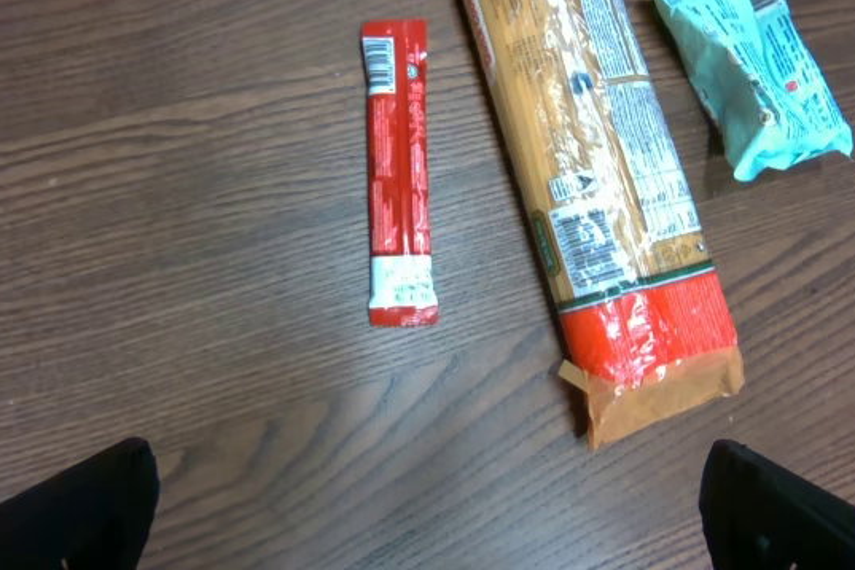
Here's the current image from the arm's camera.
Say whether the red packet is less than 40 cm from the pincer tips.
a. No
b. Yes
b. Yes
